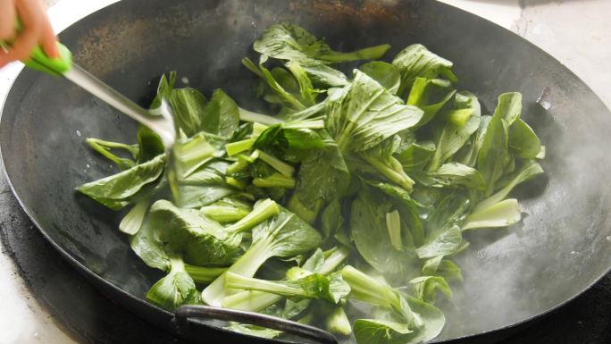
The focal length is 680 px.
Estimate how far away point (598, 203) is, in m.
0.66
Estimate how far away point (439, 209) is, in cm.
68.6
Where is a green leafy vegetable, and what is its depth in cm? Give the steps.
Location: (307, 46)
Endpoints: (255, 41), (379, 57)
Size in the image = sqrt((379 - 255)^2 + (57 - 41)^2) = 125 px
Physical size: about 14.0 cm
Depth = focal length * physical size / size in the image = 680 * 14.0 / 125 = 76.2 cm
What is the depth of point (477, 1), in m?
0.96
